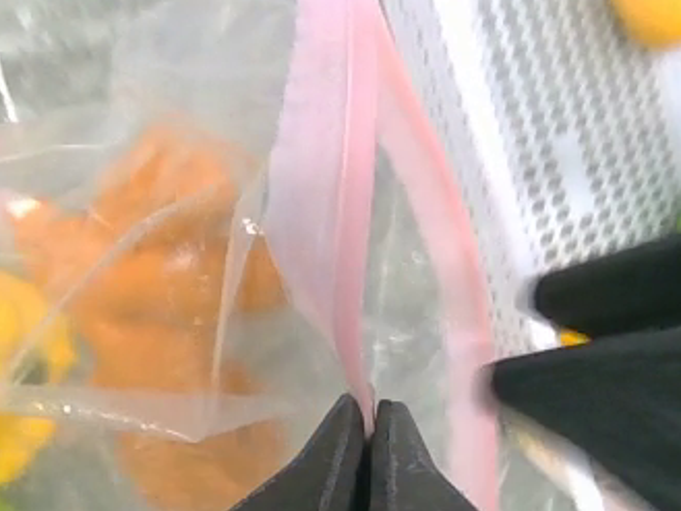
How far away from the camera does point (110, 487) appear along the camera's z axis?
335mm

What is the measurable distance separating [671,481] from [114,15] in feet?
0.983

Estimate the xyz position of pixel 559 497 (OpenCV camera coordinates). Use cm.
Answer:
(13.1, 14.4, 46.5)

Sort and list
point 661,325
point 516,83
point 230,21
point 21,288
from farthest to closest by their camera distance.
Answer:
point 516,83, point 230,21, point 21,288, point 661,325

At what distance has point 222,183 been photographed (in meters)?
0.352

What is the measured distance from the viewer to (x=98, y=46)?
36.6 cm

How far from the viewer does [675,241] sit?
8.58 inches

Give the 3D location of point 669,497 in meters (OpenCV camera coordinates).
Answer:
(0.080, 0.059, 0.187)

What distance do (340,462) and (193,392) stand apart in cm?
24.0

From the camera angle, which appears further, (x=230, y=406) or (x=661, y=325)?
(x=230, y=406)

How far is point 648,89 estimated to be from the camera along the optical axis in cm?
49.9

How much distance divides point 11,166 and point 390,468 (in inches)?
11.15

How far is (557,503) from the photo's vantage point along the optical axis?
46.3cm

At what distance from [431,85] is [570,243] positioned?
0.146 meters

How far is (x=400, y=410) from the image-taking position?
0.441 feet

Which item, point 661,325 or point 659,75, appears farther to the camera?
point 659,75

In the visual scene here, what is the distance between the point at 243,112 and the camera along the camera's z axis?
358 mm

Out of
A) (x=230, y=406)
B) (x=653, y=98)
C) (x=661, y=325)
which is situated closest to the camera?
(x=661, y=325)

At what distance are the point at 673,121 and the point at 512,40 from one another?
0.131m

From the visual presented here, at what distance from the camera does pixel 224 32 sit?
0.370 metres

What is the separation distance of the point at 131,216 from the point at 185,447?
0.098 metres

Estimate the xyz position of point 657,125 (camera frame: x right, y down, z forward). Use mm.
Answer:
(199, -82, 501)

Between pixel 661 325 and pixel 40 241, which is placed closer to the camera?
pixel 661 325
